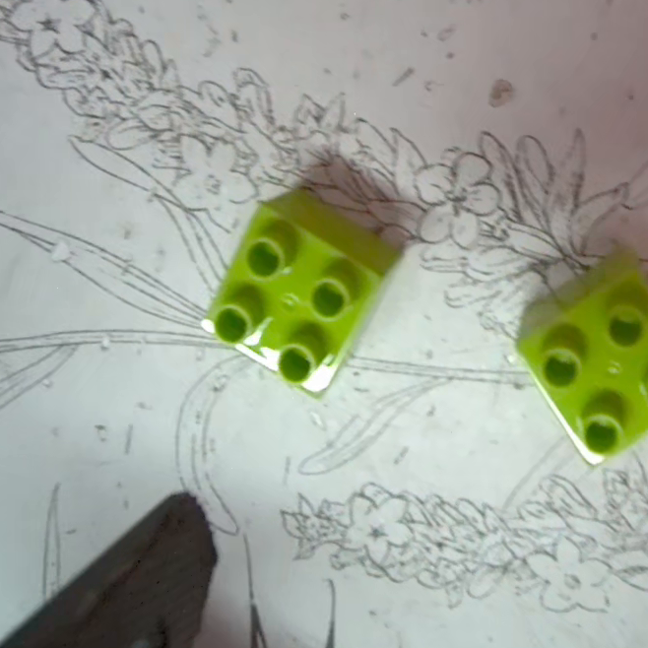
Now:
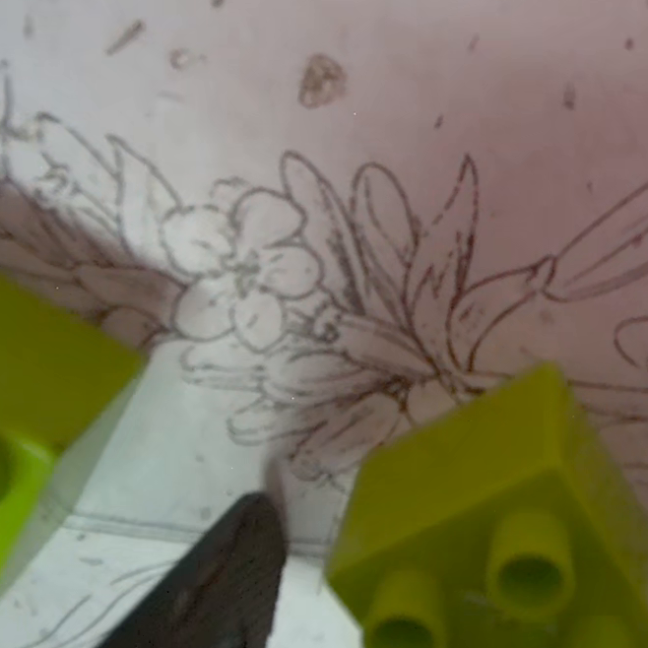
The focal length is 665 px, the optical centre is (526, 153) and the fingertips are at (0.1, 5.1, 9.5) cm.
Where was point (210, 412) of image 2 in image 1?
[435, 287]
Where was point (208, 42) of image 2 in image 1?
[444, 76]
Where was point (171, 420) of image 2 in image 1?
[412, 293]
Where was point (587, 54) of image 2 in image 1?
[638, 70]
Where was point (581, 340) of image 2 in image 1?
[645, 232]
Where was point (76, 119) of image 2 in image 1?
[375, 120]
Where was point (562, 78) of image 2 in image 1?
[626, 83]
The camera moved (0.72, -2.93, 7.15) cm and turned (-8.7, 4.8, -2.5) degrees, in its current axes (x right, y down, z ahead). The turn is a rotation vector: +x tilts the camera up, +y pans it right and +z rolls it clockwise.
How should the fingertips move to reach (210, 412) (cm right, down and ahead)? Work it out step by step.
Match in image 1: (435, 287)
Lens distortion: small
Without the rotation = (435, 287) rotated by (8.7, -4.8, 2.5) degrees = (376, 180)
Disparity in y = 180 − 412 = -232 px
Pixels from centre = 180 − 153 = 27 px
Depth = (focal length × move down − pixels from centre × move ahead) / disparity = (665 × (-2.93) − 27 × 7.15) / (-232) = (-1948.45 − 193.05) / (-232) = -2141.5 / (-232) = 9.2 cm
Right of the camera ≈ -4.4 cm
Down from the camera ≈ 3.3 cm
From the fingertips = (right, down, depth) − fingertips = (-4.4, 3.3, 9.2) − (0.1, 5.1, 9.5) = (-4.5, -1.8, -0.3) cm
Is that point where the fingertips would close? maybe
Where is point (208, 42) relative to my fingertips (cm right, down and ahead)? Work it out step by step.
Match in image 1: (444, 76)
Lens distortion: small
Without the rotation = (444, 76) rotated by (8.7, -4.8, 2.5) degrees = (389, -36)
Disparity in x = 389 − 208 = 181 px
Pixels from centre = 389 − 526 = -137 px
Depth = (focal length × move right − pixels from centre × move ahead) / disparity = (665 × 0.72 − (-137) × 7.15) / 181 = (478.8 − (-979.55)) / 181 = 1458.35 / 181 = 8.1 cm
Right of the camera = (x − centre x) × depth / focal length = (208 − 526) × 8.1 / 665 = -3.9 cm
Down from the camera = (y − centre y) × depth / focal length = (42 − 153) × 8.1 / 665 = -1.4 cm
From the fingertips = (right, down, depth) − fingertips = (-3.9, -1.4, 8.1) − (0.1, 5.1, 9.5) = (-4.0, -6.5, -1.4) cm
Is that point where the fingertips would close? no
